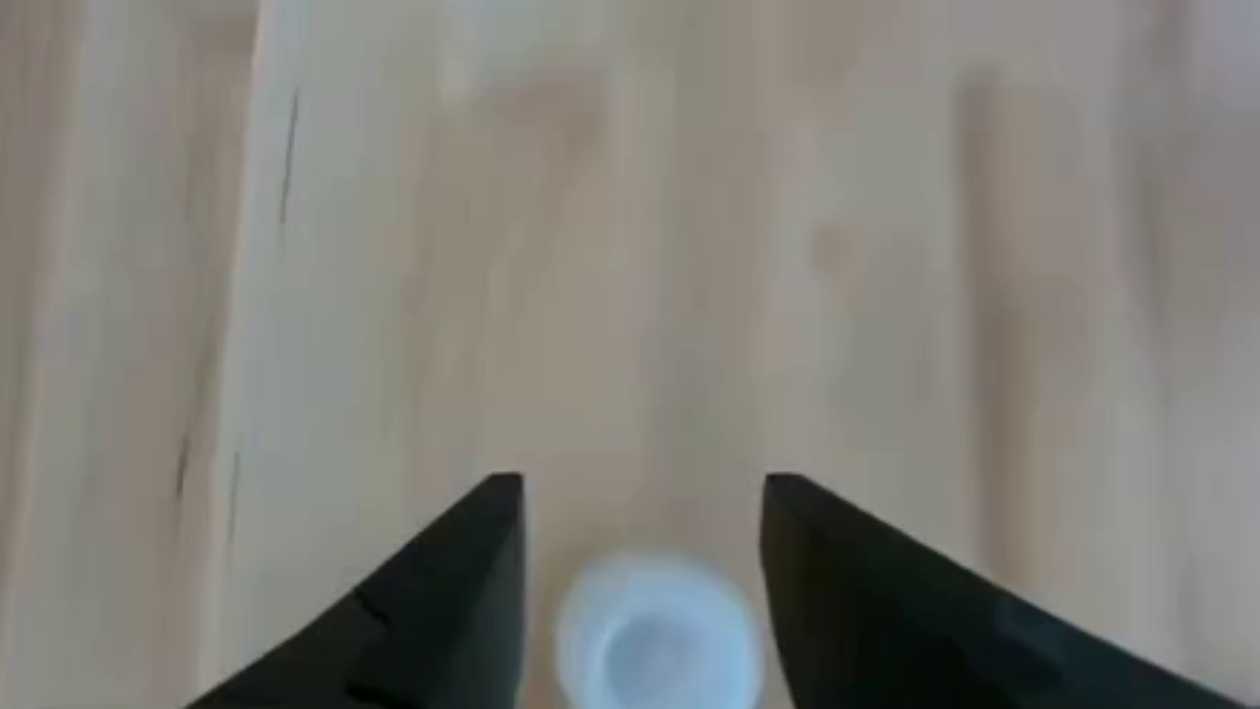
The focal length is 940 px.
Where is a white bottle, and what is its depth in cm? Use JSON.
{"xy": [655, 624], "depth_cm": 20.0}
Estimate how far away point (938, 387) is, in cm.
21.9
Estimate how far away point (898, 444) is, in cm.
21.6
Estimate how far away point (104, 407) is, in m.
0.213
